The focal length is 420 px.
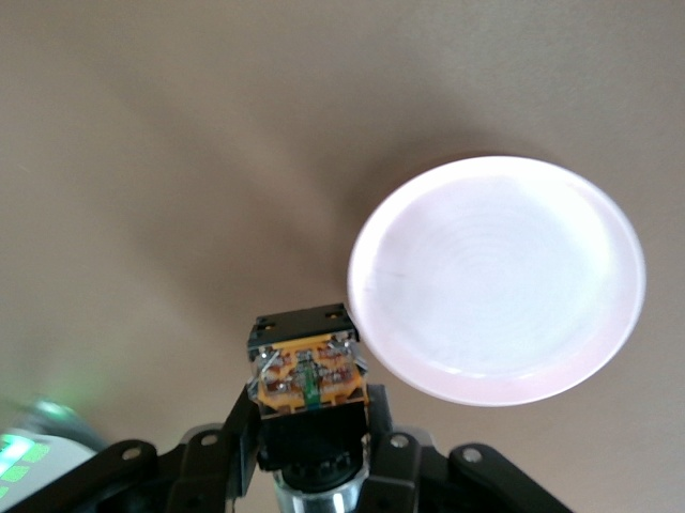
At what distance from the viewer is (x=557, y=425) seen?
0.32 m

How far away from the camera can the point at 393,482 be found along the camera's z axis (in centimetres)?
9.3

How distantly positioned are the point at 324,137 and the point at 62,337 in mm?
347

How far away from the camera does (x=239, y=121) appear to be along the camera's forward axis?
0.29 metres

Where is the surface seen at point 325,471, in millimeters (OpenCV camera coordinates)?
(-6, 65, 125)

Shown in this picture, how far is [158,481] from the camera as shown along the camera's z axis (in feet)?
0.35

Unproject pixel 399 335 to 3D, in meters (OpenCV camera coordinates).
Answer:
(0.041, 0.058, 0.314)

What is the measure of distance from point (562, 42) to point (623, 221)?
0.355ft

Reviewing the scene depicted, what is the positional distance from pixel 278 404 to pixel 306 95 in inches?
8.24

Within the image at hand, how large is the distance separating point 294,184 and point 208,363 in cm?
19.7

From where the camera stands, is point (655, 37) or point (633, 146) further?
point (633, 146)

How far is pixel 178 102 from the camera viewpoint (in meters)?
0.29

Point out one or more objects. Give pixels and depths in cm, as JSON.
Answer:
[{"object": "pink plate", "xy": [498, 278], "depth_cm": 28.4}, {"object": "orange switch", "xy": [308, 374], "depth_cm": 12.6}]

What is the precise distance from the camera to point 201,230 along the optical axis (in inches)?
12.91

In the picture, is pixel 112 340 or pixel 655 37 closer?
pixel 655 37

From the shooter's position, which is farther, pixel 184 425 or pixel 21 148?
pixel 184 425

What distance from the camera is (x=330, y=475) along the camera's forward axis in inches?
4.93

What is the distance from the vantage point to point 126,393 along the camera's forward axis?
428 mm
